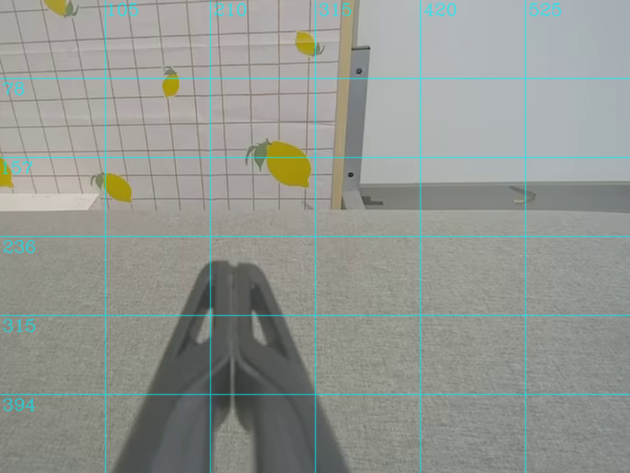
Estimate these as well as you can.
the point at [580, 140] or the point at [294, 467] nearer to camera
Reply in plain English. In the depth comparison of the point at [580, 140] and the point at [294, 467], the closer one is the point at [294, 467].
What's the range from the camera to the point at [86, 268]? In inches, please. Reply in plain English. The point at [86, 268] has a depth from the camera of 14.1 inches.
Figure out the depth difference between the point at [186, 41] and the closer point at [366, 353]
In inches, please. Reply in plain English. With the point at [366, 353] set to zero depth, the point at [186, 41] sits at 21.3 inches.
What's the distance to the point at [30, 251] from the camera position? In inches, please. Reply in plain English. The z-distance from the camera to the point at [30, 251] is 14.9 inches.
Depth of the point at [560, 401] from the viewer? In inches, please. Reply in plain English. The range from the camera to the point at [560, 401] is 11.1 inches.
